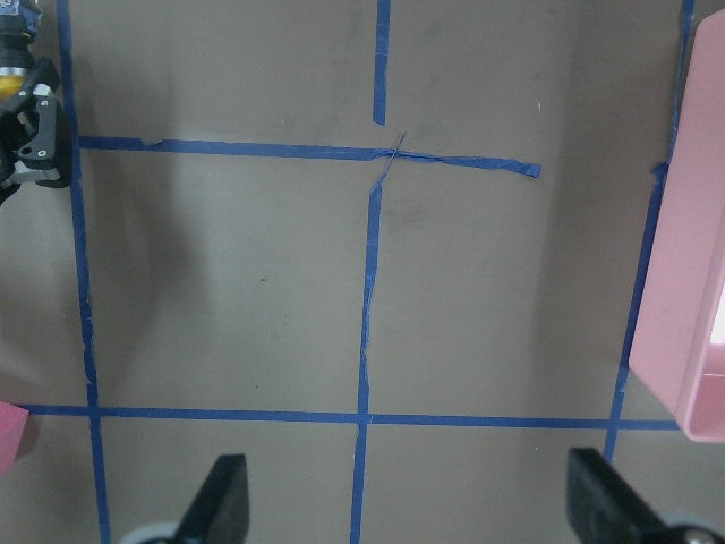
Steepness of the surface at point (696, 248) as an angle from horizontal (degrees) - 84 deg
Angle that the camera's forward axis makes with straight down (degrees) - 14 deg
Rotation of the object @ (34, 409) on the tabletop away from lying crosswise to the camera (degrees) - 1 deg
